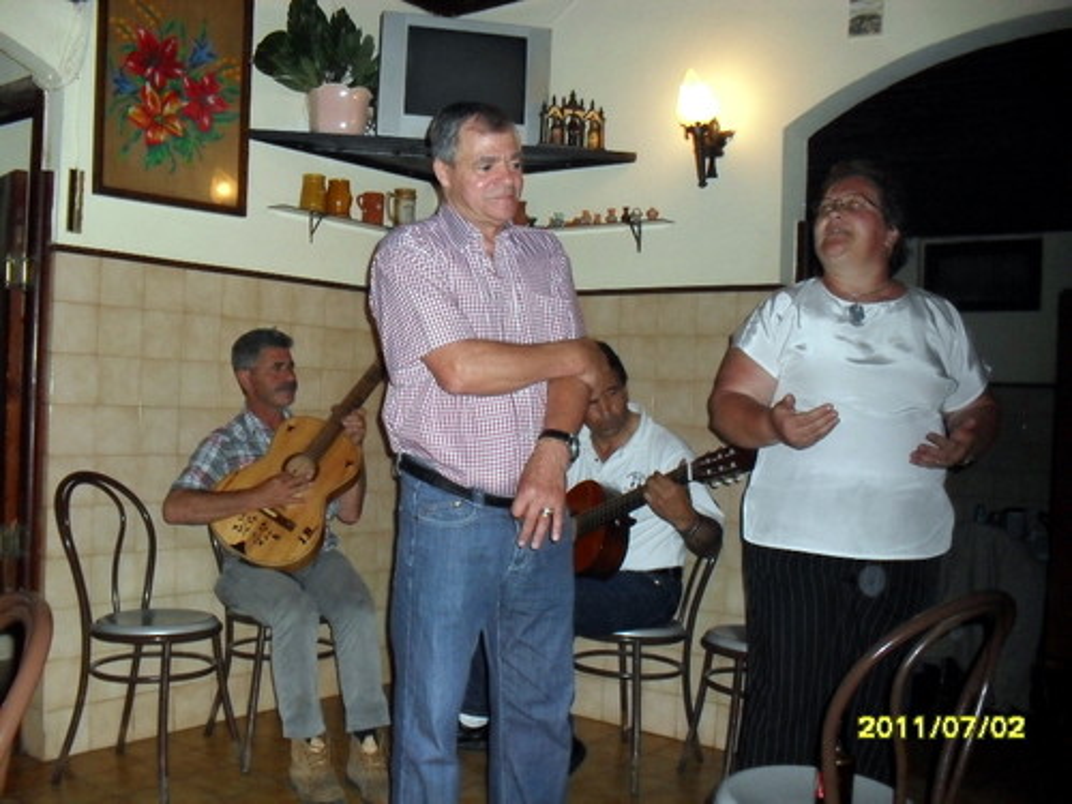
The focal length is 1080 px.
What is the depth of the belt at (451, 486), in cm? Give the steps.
Edge pixels: (397, 462), (509, 508)
True size ≈ 24.5 cm
Size in the image = √((509 - 397)² + (508 - 462)²) = 121 px
Depth = focal length · true size / size in the image = 1080 · 24.5 / 121 = 218.7 cm
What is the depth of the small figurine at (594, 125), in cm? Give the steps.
Edge pixels: (592, 101), (591, 149)
True size ≈ 17.1 cm
Size in the image = √((592 - 591)² + (149 - 101)²) = 48 px
Depth = focal length · true size / size in the image = 1080 · 17.1 / 48 = 384.8 cm
